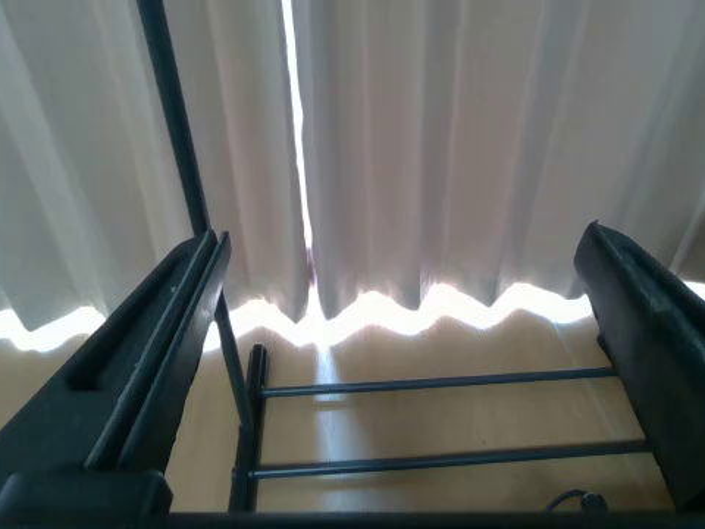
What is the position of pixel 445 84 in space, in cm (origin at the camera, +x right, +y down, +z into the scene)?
(14.4, -27.7, 72.9)

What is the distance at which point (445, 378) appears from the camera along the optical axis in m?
0.929

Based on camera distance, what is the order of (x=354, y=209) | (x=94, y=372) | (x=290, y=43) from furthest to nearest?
(x=354, y=209) → (x=290, y=43) → (x=94, y=372)

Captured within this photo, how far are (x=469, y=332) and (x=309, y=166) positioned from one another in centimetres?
50.8

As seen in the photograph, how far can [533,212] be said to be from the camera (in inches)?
34.54

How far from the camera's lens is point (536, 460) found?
2.644 feet

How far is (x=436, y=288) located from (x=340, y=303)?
204 millimetres

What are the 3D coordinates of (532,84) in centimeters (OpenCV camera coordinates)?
(28.1, -28.1, 73.6)

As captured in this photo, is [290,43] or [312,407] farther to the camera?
[312,407]

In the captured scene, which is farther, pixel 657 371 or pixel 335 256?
pixel 335 256

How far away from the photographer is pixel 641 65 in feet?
2.353

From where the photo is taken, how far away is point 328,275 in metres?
0.929

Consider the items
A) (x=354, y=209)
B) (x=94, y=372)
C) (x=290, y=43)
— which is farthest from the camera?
(x=354, y=209)

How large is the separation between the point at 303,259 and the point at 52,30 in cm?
51.9

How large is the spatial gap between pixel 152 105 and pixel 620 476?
967 mm

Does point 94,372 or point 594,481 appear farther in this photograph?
point 594,481

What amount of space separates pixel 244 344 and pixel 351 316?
0.229m

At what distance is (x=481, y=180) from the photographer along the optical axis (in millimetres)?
840

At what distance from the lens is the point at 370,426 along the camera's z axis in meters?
0.857

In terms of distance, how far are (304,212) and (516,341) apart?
0.527 meters

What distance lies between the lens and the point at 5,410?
3.027 feet

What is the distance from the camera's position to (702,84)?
28.79 inches

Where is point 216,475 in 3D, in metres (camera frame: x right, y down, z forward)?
(-0.228, 0.354, 0.802)
